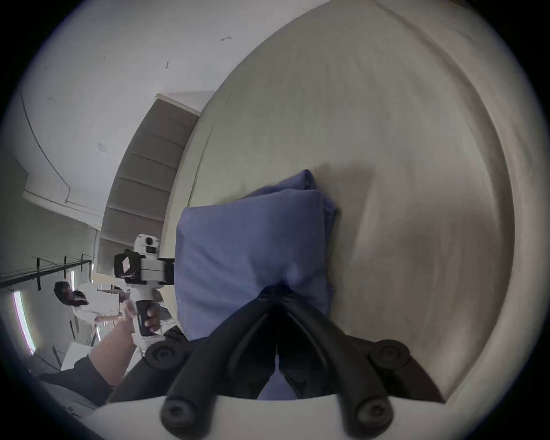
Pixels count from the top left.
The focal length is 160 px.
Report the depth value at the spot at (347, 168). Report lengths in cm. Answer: 9.6 cm
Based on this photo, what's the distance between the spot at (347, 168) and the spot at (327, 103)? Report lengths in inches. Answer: 3.0 in
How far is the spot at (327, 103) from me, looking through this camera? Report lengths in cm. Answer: 11.8 cm
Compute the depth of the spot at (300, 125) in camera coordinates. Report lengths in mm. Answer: 136 mm
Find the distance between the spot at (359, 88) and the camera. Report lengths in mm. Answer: 96 mm
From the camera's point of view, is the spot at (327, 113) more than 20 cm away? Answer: no
